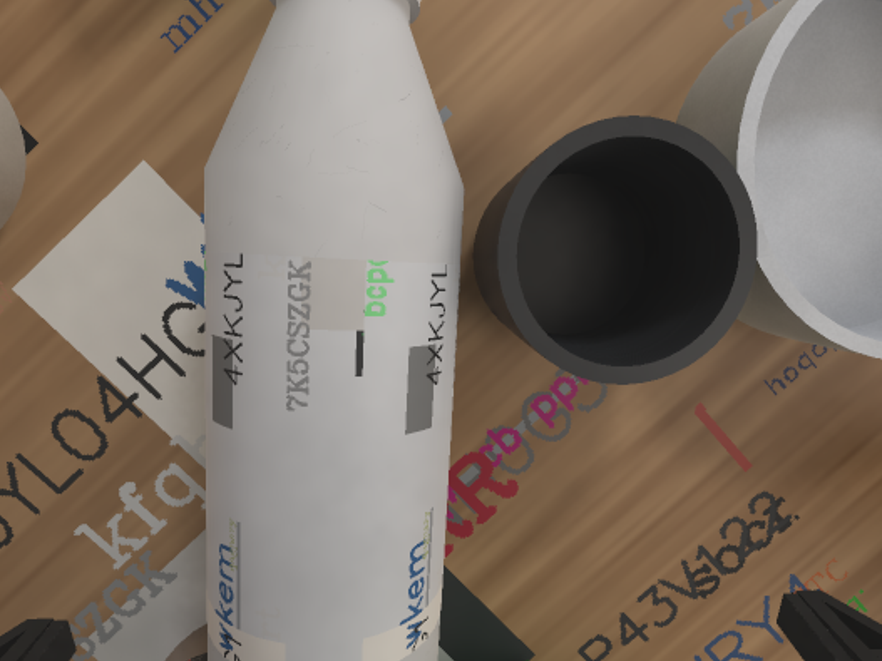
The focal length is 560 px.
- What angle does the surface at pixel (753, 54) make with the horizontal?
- 90°
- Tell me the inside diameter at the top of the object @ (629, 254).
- 4.2 cm
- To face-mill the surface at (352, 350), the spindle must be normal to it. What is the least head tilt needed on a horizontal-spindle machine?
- 78°
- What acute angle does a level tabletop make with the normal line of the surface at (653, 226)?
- 1°
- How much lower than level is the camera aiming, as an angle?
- 82°
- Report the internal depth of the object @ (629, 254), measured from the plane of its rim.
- 4.1 cm
